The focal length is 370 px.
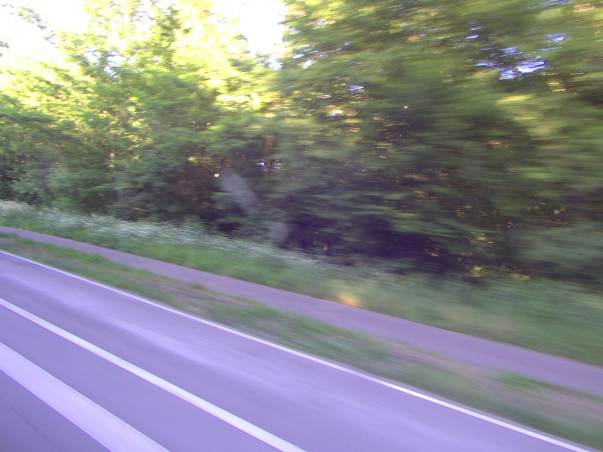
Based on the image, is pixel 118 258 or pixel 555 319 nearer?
pixel 555 319

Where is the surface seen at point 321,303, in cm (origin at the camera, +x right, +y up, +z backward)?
(50, -179, -893)

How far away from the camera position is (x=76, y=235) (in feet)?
53.1

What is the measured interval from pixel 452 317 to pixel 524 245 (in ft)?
9.67

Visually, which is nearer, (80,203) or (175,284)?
(175,284)

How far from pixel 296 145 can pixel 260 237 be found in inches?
172

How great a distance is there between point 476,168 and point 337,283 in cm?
395

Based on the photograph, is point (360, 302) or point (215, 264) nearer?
point (360, 302)

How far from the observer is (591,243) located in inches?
301

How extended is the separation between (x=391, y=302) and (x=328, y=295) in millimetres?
1573

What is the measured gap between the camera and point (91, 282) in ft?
25.5

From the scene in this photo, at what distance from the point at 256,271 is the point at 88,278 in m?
4.27

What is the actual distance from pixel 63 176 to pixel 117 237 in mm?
6459

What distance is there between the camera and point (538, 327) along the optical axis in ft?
23.6

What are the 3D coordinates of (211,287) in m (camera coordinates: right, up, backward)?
(-2.22, -1.48, -9.31)

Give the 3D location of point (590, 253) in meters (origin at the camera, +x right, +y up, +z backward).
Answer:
(6.03, -0.56, -7.42)

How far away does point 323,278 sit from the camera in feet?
34.3

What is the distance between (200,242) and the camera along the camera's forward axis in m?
13.9

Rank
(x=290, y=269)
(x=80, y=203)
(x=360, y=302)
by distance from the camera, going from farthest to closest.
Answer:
(x=80, y=203) > (x=290, y=269) > (x=360, y=302)

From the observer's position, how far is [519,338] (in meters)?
6.98

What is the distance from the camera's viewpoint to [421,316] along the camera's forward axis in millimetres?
7977

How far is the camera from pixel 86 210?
774 inches

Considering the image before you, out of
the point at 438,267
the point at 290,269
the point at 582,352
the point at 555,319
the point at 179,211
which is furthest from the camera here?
the point at 179,211
